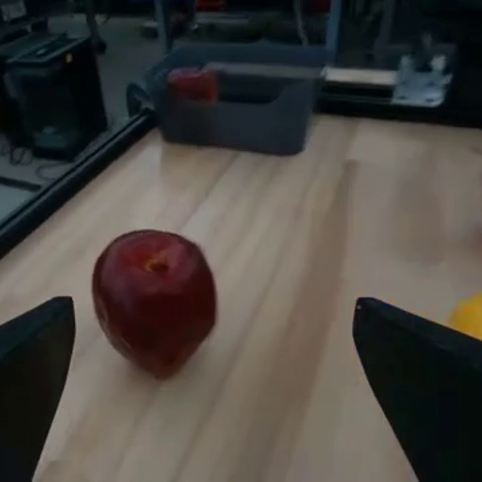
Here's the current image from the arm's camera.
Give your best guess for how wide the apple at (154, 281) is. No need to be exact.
7 centimeters.

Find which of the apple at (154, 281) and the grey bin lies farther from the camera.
The grey bin.

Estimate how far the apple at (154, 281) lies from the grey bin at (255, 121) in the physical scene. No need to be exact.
30 centimeters.

